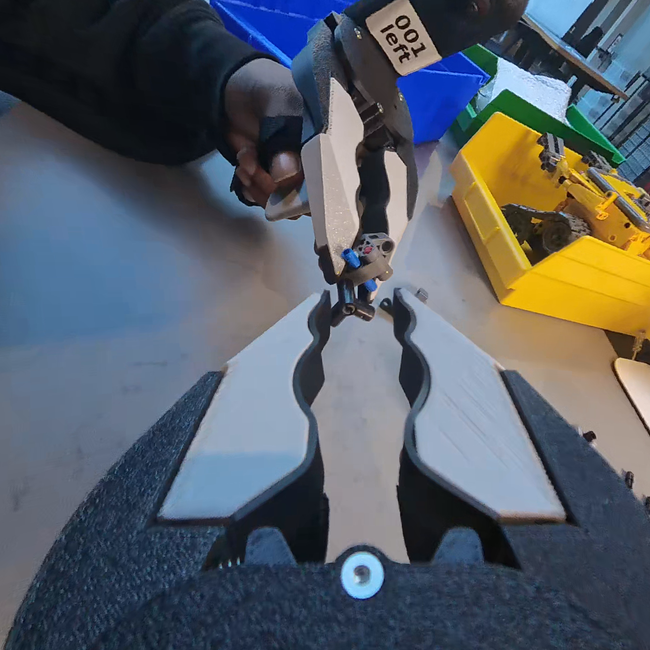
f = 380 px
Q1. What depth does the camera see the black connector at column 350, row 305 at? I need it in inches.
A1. 6.0 inches.

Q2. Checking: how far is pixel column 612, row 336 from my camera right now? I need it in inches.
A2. 16.4 inches.

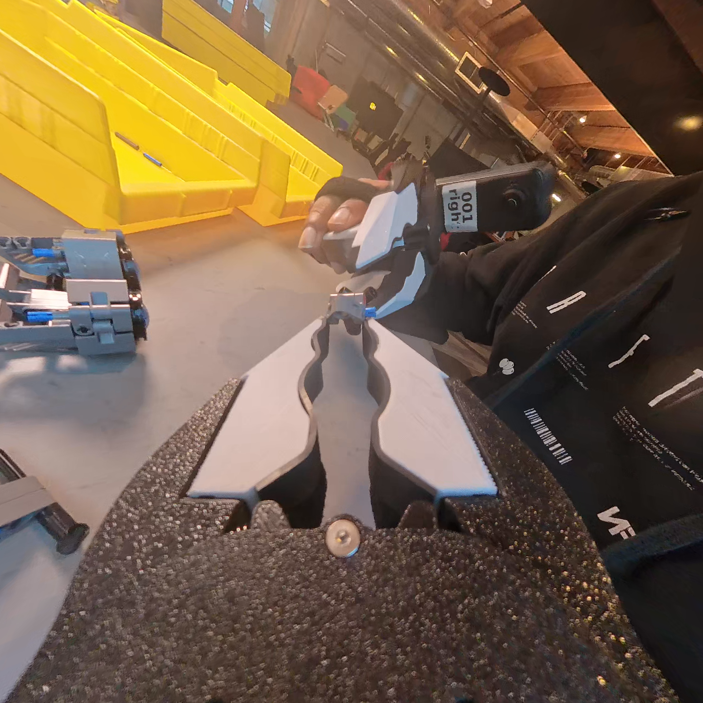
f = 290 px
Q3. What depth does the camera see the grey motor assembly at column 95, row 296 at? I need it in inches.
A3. 5.9 inches.

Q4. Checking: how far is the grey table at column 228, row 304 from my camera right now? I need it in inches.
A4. 10.6 inches.

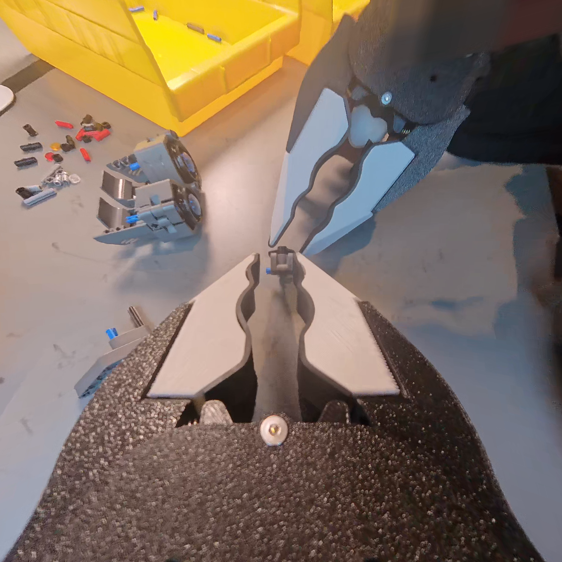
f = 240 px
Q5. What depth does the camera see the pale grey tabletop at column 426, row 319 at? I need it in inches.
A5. 7.0 inches.

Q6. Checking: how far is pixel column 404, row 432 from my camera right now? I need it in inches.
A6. 2.2 inches.

